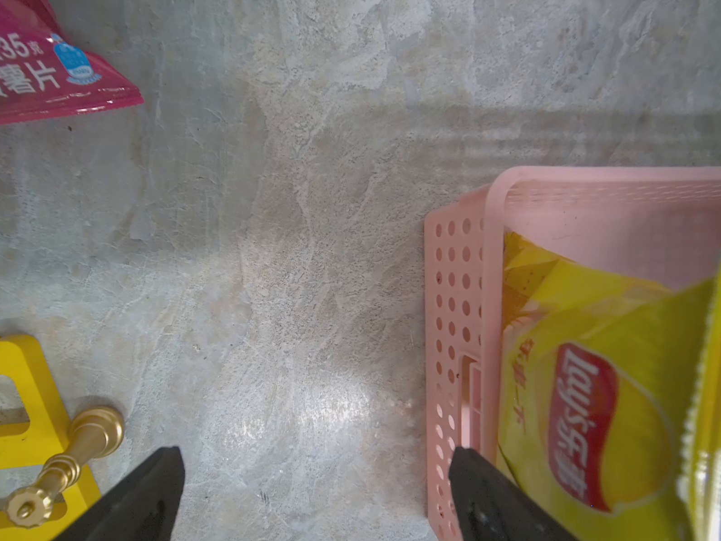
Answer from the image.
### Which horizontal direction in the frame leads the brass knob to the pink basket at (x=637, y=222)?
right

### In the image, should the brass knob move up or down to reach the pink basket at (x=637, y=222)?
up

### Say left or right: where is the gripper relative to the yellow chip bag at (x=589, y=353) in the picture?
left

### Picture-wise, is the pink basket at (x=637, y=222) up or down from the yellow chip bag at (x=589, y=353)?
up

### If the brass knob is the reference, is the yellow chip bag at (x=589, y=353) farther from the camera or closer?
closer

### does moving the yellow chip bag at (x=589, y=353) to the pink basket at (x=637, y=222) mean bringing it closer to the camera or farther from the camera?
farther

